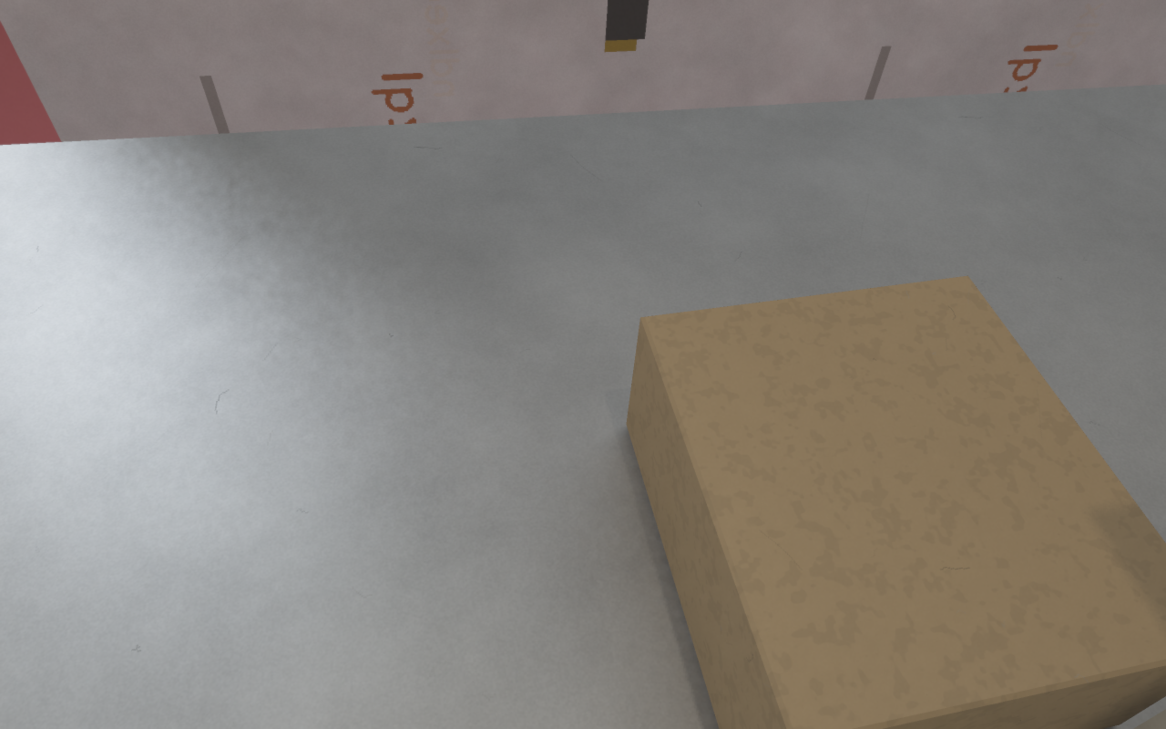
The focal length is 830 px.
- depth diff the spot at (1030, 8) - the spot at (772, 295): 0.180m.
- the spot at (883, 345) camera range: 0.190m.
- viewer distance to the spot at (767, 513): 0.160m.
- depth to the spot at (354, 1): 0.384m.
- 3D distance between the spot at (767, 513) and the spot at (772, 295): 0.116m.
- the spot at (896, 338) camera distance: 0.192m.
- the spot at (1030, 8) / the spot at (354, 1) distance: 0.349m.
- Euclidean distance the spot at (773, 317) to the spot at (883, 345): 0.025m.
